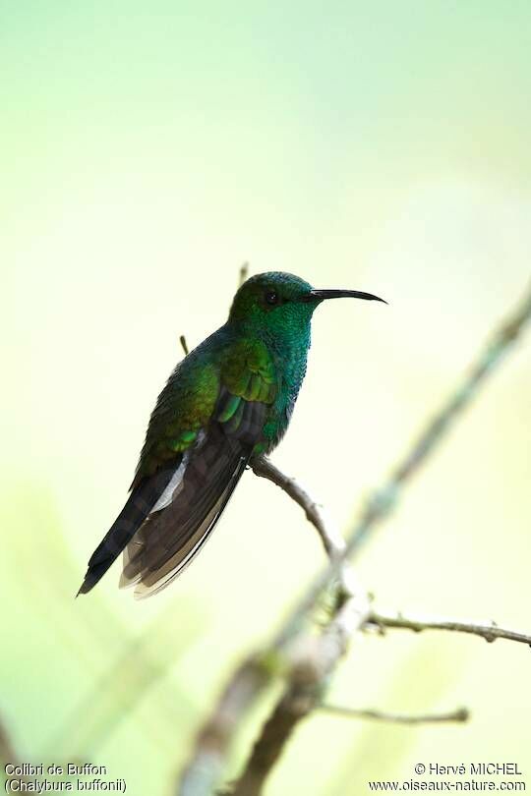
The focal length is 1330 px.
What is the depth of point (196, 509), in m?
0.32
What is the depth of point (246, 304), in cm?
38.1
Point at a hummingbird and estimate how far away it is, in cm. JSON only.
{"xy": [213, 430], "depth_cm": 34.5}
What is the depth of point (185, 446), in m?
0.34
